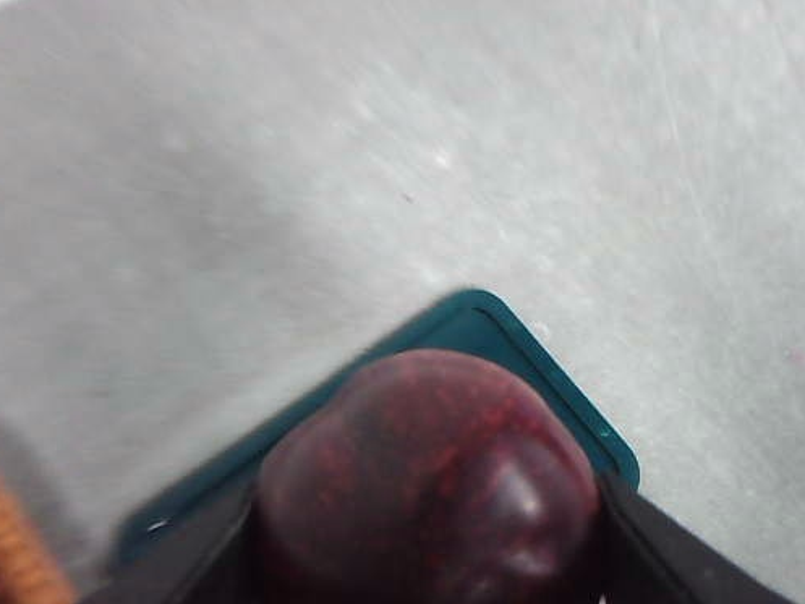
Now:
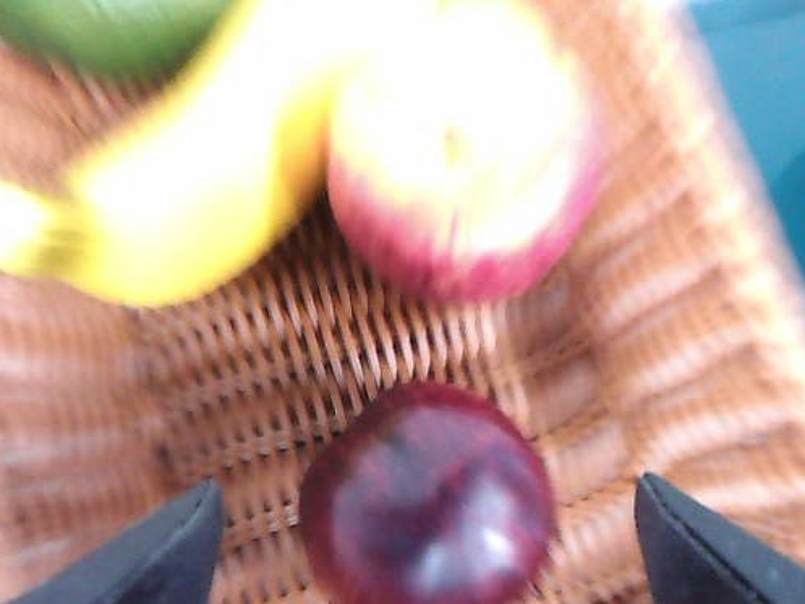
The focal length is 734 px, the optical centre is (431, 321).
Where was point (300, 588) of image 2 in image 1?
out of view
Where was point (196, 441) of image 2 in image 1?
out of view
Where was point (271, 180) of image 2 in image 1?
out of view
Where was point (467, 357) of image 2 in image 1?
out of view
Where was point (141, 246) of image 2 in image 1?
out of view
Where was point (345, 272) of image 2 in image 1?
out of view
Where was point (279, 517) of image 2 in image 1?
out of view
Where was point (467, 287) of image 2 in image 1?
out of view
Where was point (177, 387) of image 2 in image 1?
out of view
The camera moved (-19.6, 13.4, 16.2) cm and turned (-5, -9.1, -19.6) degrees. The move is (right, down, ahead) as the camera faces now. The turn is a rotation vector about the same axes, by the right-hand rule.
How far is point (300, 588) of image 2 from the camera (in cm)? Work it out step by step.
Same point in image 1: out of view, so can't triangulate
Depth ≈ 20.9 cm
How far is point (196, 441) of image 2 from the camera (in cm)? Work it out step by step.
Same point in image 1: out of view, so can't triangulate
Depth ≈ 21.4 cm
